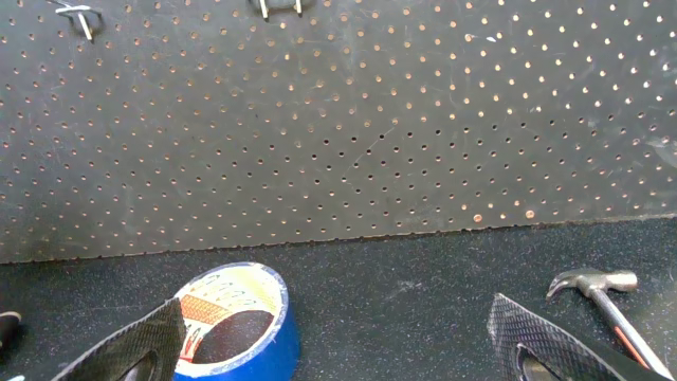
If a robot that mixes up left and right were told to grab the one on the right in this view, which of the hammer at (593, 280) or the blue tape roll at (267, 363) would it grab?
the blue tape roll
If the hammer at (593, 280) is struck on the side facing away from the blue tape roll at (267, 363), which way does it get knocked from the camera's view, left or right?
left
